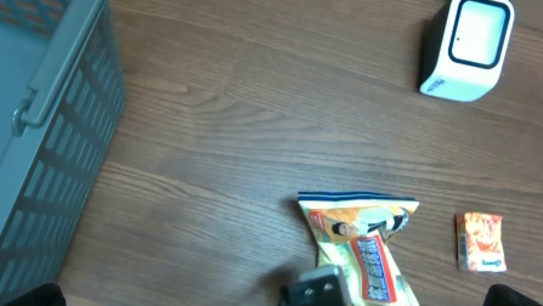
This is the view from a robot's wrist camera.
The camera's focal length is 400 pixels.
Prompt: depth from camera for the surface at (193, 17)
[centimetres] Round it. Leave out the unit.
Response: 55

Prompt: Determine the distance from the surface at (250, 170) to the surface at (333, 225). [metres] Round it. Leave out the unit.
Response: 0.13

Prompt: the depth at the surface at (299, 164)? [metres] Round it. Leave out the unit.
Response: 0.52

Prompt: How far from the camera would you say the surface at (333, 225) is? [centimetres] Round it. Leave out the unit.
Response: 47

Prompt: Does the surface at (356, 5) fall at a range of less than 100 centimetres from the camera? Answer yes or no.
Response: Yes

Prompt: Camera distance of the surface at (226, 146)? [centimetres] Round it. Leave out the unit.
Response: 51

